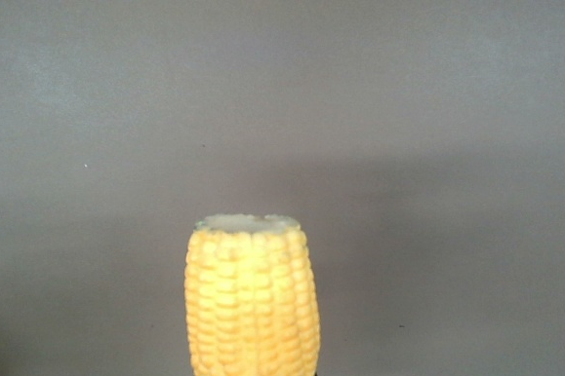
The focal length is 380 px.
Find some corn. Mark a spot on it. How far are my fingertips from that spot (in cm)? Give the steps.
Where the fingertips would meet: at (263, 372), depth ≈ 16.4 cm
Corn: at (252, 311), depth ≈ 11.6 cm
Forward = object depth - fingertip depth = 11.6 - 16.4 = -4.8 cm
Right of the fingertips ≈ 0.0 cm
Down from the fingertips ≈ -3.7 cm
Distance = sqrt(forward^2 + right^2 + down^2) = sqrt((-4.8)^2 + 0.0^2 + (-3.7)^2) = 6.1 cm
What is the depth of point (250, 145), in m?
0.277
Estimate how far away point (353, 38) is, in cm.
26.3
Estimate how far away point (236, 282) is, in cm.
11.4
